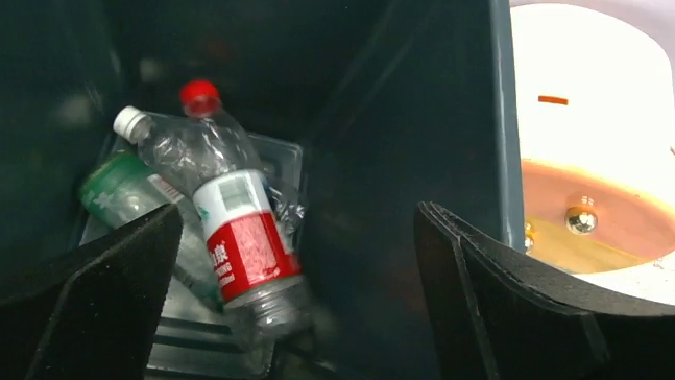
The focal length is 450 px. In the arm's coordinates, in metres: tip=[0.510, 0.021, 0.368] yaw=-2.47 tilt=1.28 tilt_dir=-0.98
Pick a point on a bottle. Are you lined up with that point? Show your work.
Bottle: at (217, 166)
Spot straight below the gripper: (236, 286)
Offset right in the image ~ -0.021 m
Offset up in the image ~ 0.101 m
Image right, in the arm's axes = (cos(yaw), sin(yaw)) = (cos(-2.47), sin(-2.47)) = (-0.783, -0.622)
Image up, in the arm's axes = (-sin(yaw), cos(yaw)) = (0.622, -0.783)
Move = offset right * image right + offset up * image up = -0.021 * (-0.783, -0.622) + 0.101 * (0.622, -0.783) = (0.079, -0.066) m
Target = tip + move = (0.510, 0.021) + (0.079, -0.066) = (0.589, -0.045) m
Distance to move = sqrt(0.079**2 + (-0.066)**2) = 0.103 m
Lined up (within 0.02 m)? 0.103 >= 0.02, so no
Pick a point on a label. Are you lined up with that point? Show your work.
Label: at (250, 257)
Spot straight below the gripper: (236, 286)
Offset right in the image ~ 0.010 m
Offset up in the image ~ 0.022 m
Image right, in the arm's axes = (cos(yaw), sin(yaw)) = (cos(-2.47), sin(-2.47)) = (-0.783, -0.622)
Image up, in the arm's axes = (-sin(yaw), cos(yaw)) = (0.622, -0.783)
Move = offset right * image right + offset up * image up = 0.010 * (-0.783, -0.622) + 0.022 * (0.622, -0.783) = (0.006, -0.023) m
Target = tip + move = (0.510, 0.021) + (0.006, -0.023) = (0.516, -0.002) m
Distance to move = sqrt(0.006**2 + (-0.023)**2) = 0.024 m
Lined up (within 0.02 m)? 0.024 >= 0.02, so no
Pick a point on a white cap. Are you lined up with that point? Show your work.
White cap: at (130, 116)
Spot straight below the gripper: (236, 286)
Offset right in the image ~ -0.107 m
Offset up in the image ~ 0.169 m
Image right, in the arm's axes = (cos(yaw), sin(yaw)) = (cos(-2.47), sin(-2.47)) = (-0.783, -0.622)
Image up, in the arm's axes = (-sin(yaw), cos(yaw)) = (0.622, -0.783)
Move = offset right * image right + offset up * image up = -0.107 * (-0.783, -0.622) + 0.169 * (0.622, -0.783) = (0.189, -0.066) m
Target = tip + move = (0.510, 0.021) + (0.189, -0.066) = (0.699, -0.045) m
Distance to move = sqrt(0.189**2 + (-0.066)**2) = 0.200 m
Lined up (within 0.02 m)? 0.200 >= 0.02, so no
